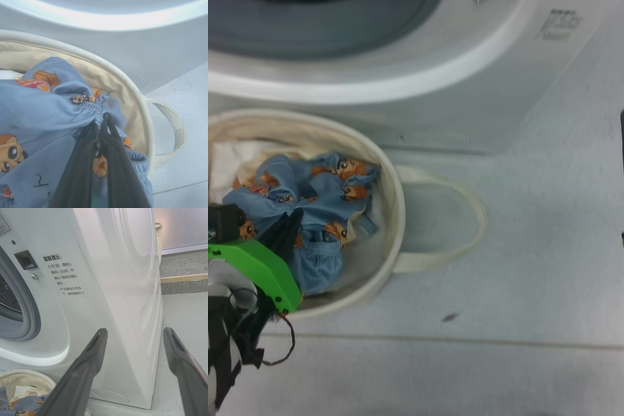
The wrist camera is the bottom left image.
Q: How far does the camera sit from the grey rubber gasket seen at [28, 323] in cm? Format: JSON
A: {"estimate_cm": 30.8}
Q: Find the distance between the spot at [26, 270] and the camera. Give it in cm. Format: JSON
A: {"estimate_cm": 21.2}
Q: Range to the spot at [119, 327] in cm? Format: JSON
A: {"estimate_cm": 20.3}
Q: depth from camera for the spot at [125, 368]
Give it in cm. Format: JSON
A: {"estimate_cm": 26.2}
